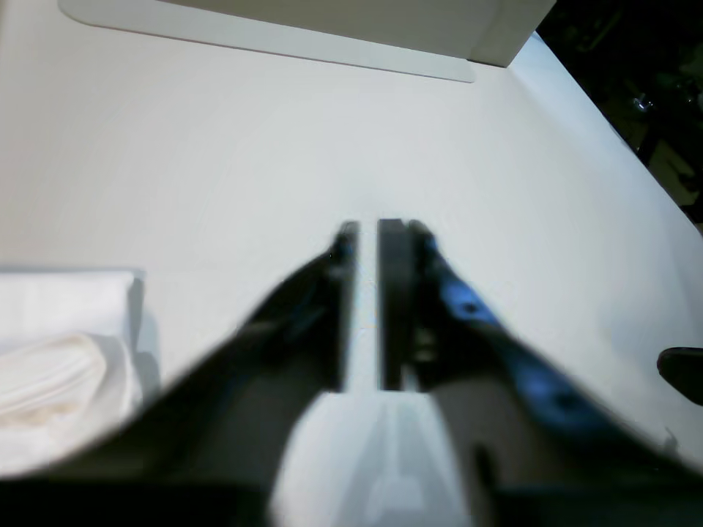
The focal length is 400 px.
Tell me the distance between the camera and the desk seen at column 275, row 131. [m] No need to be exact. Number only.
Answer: 0.41
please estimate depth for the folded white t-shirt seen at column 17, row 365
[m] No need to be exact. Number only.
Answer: 0.21
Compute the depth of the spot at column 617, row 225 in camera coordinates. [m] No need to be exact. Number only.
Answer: 0.53
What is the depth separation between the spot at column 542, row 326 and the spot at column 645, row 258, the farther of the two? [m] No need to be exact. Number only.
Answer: 0.13
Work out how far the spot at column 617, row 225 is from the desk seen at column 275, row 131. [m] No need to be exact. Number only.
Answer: 0.48
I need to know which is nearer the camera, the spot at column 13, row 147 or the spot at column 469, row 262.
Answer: spot at column 13, row 147
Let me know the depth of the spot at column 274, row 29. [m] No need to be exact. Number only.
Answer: 0.51
